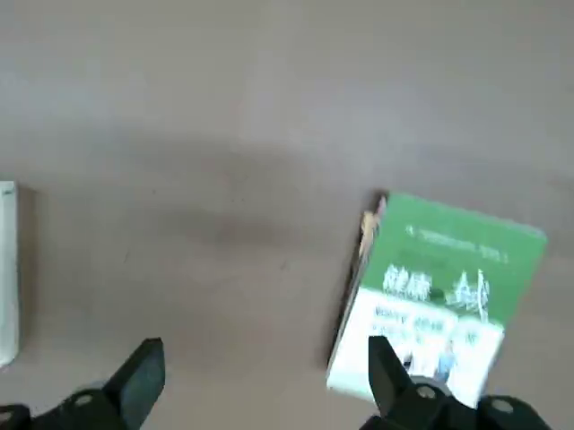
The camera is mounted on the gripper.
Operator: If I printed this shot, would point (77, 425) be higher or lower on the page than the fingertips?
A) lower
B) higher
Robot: A
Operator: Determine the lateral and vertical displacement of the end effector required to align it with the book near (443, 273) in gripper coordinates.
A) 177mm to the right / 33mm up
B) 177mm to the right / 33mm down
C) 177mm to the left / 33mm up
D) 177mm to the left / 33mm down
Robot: B
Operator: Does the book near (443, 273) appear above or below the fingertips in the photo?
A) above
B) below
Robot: A
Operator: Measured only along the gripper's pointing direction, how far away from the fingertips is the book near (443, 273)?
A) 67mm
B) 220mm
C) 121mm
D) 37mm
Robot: B
